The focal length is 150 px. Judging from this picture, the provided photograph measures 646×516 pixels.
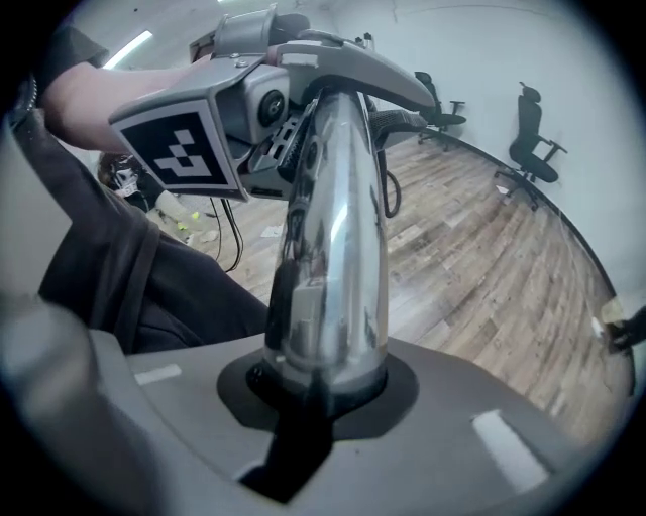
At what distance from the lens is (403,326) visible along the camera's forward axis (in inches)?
27.39

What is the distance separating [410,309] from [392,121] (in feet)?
2.795

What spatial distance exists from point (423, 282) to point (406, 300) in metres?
0.155

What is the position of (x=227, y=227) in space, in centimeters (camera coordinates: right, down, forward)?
(-104.7, -29.7, 147.3)

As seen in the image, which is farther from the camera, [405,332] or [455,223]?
[455,223]

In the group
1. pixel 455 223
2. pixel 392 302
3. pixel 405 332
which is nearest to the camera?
pixel 405 332

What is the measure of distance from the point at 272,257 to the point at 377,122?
1113mm

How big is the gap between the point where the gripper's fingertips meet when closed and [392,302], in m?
0.791

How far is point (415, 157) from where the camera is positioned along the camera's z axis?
150.3 centimetres

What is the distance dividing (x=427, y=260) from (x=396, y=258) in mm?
202

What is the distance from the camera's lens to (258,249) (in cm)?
119.0

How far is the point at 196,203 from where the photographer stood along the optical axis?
2129mm

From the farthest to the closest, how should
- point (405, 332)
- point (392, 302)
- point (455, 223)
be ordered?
point (455, 223)
point (392, 302)
point (405, 332)

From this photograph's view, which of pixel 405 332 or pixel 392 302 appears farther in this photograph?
pixel 392 302

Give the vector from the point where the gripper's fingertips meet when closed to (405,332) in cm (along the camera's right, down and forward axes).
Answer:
(41.6, 34.2, 57.2)

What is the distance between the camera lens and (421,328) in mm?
666

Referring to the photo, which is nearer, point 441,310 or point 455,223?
point 441,310

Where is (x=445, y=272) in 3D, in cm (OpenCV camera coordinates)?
(72.9, 10.8, 78.0)

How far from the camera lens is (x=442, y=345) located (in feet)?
1.943

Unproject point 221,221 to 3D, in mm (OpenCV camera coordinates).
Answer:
(-1210, -395, 1573)

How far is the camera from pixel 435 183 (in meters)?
1.197

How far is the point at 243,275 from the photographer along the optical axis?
3.546ft

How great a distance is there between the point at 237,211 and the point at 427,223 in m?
1.890

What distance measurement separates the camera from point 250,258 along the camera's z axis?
1155mm

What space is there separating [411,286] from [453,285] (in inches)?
10.55

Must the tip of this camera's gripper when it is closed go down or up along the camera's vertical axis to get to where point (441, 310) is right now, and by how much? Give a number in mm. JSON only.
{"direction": "down", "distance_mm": 251}
